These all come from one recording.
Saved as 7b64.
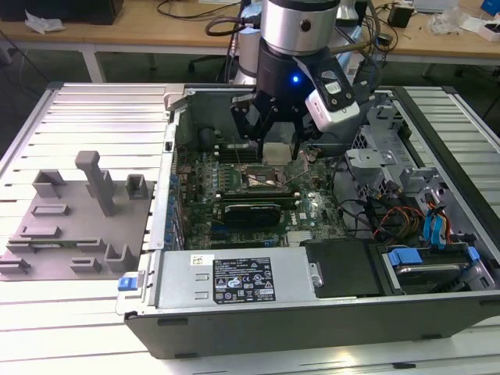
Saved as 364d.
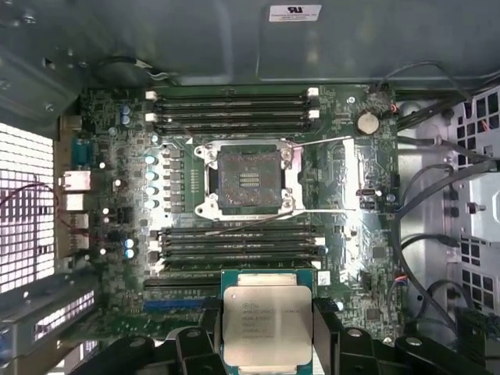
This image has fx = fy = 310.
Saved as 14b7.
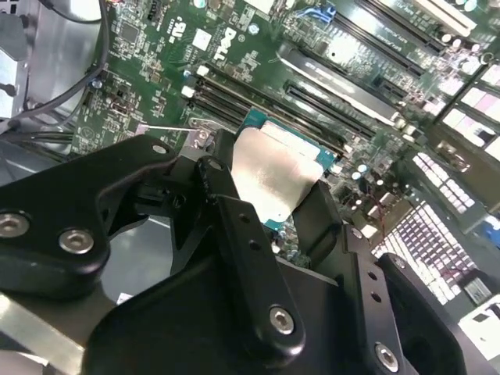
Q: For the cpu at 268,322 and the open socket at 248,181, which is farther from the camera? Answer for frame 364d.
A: The open socket.
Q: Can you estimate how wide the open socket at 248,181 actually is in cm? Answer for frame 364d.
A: 8.7 centimeters.
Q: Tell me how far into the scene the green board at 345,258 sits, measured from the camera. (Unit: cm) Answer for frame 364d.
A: 29.4 centimeters.
